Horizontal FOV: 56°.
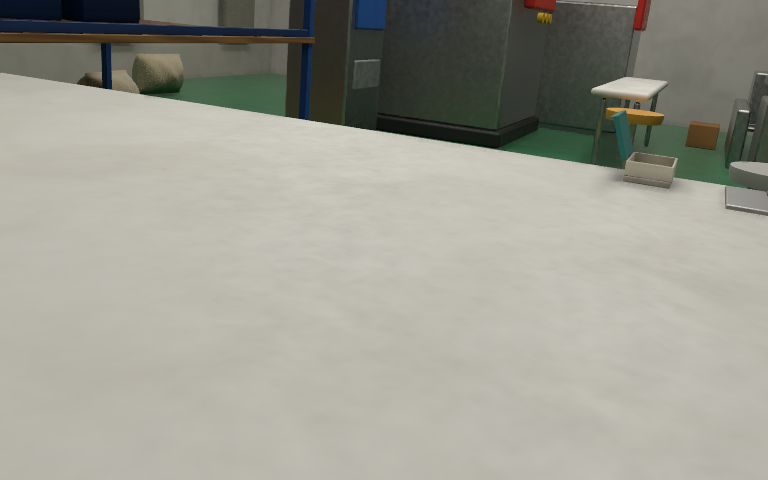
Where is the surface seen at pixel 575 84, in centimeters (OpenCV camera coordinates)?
(212.1, -172.3, 795.9)

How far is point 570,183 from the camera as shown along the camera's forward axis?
1.534 metres

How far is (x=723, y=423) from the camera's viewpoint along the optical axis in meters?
0.617

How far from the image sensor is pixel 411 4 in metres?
6.636

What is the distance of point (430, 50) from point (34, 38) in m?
4.199

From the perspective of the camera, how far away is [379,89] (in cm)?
697.0

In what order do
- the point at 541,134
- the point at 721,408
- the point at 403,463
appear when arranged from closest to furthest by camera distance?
the point at 403,463 → the point at 721,408 → the point at 541,134

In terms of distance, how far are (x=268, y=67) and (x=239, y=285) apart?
11.586 meters

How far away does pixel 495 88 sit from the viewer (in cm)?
650.0

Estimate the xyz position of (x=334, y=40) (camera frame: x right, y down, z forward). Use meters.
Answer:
(-0.412, -1.660, 5.979)

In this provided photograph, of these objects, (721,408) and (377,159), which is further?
(377,159)

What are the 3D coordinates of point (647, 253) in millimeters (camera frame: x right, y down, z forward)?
(398, 20, 1084)

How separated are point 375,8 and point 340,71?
0.661m

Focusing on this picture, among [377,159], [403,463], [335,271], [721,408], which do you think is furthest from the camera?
[377,159]

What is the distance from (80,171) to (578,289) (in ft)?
2.900

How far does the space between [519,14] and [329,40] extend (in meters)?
1.803

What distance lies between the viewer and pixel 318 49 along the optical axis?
19.882 ft

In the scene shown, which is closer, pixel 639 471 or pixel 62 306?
pixel 639 471

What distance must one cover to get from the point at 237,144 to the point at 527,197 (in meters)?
0.676

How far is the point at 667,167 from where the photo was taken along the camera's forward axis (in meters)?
1.555

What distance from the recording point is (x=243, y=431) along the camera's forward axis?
54.5 centimetres

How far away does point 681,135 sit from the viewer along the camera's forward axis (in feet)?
28.505

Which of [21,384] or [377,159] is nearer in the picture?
[21,384]
